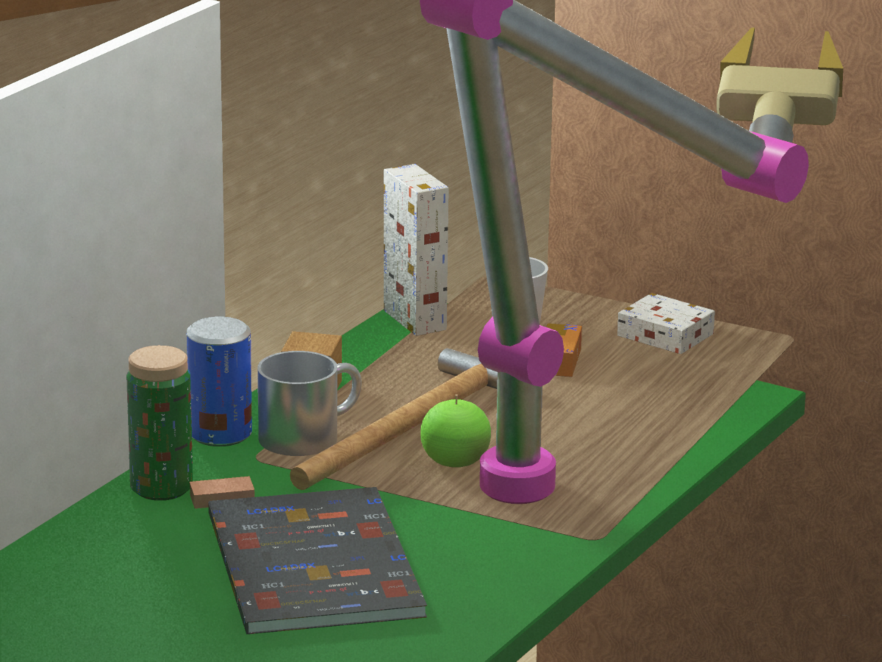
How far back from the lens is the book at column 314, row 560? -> 2.87 metres
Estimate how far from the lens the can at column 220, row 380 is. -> 3.09 metres
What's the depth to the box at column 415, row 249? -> 3.35 metres
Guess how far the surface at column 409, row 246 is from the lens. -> 3.36 metres
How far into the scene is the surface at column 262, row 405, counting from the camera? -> 3.10 metres
